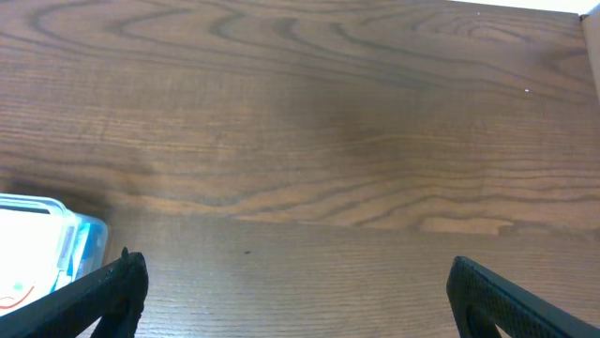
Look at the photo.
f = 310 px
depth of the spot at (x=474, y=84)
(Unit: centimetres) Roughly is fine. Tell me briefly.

Somewhere near 43 cm.

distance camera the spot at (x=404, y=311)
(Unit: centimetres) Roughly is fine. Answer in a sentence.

It's about 34 cm away.

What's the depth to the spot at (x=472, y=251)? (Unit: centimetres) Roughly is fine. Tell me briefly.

Approximately 36 cm.

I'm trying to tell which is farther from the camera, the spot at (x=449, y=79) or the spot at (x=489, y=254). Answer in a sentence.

The spot at (x=449, y=79) is the farther one.

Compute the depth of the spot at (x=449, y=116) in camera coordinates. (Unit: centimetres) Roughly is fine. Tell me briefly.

Roughly 41 cm from the viewpoint.

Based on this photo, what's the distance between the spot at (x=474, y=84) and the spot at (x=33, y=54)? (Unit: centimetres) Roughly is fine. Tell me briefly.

Approximately 59 cm.

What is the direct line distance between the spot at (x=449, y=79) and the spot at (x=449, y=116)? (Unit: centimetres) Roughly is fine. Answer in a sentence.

I get 6 cm.

